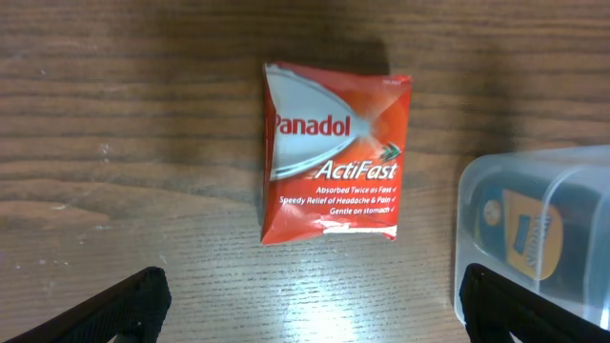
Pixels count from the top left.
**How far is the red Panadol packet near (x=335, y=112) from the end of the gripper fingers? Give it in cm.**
About 7.5 cm from the red Panadol packet.

